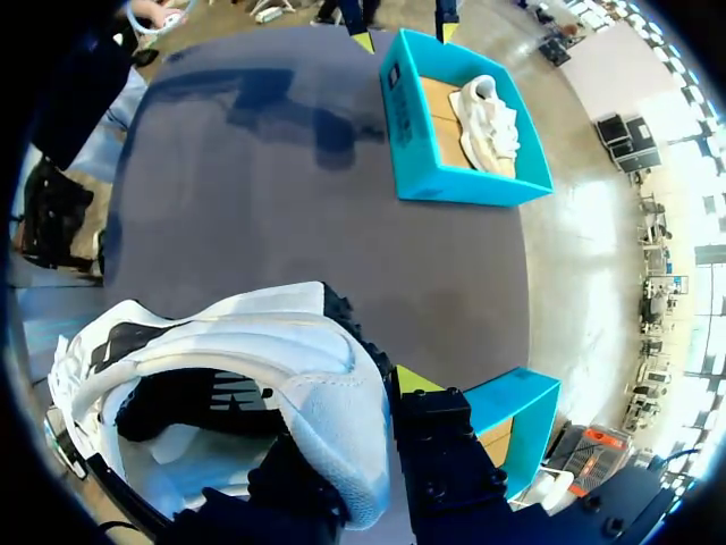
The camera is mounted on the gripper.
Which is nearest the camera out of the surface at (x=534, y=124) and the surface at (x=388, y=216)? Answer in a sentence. It looks like the surface at (x=388, y=216) is nearer.
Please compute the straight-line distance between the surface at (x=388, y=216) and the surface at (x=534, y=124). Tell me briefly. roughly 2.664 metres
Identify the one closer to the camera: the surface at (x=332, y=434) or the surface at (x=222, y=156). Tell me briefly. The surface at (x=332, y=434), it seems.
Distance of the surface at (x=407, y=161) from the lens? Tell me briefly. Roughly 0.362 metres from the viewpoint.
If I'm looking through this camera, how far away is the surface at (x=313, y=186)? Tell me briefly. Roughly 0.376 metres from the viewpoint.
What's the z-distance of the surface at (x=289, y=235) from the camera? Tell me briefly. 0.365 metres.
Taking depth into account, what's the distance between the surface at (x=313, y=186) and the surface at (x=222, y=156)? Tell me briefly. approx 0.192 metres
